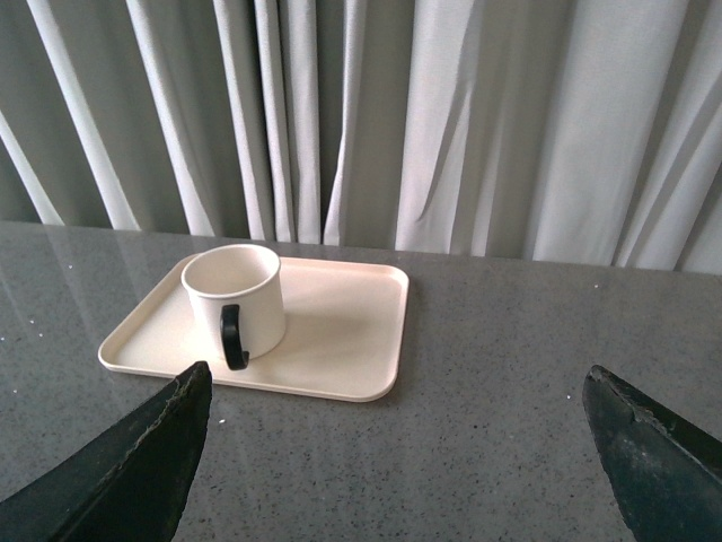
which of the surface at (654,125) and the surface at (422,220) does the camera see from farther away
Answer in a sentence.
Measured from the camera, the farther of the surface at (654,125) and the surface at (422,220) is the surface at (422,220).

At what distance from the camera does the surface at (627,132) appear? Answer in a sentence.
From the viewpoint of this photo, the surface at (627,132) is 48.6 cm away.

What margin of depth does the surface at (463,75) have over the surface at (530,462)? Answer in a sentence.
Along the optical axis, the surface at (463,75) is offset behind the surface at (530,462) by 11.2 cm.

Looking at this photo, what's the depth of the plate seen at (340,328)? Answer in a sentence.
The depth of the plate seen at (340,328) is 50.4 cm.

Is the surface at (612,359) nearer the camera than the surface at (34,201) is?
Yep

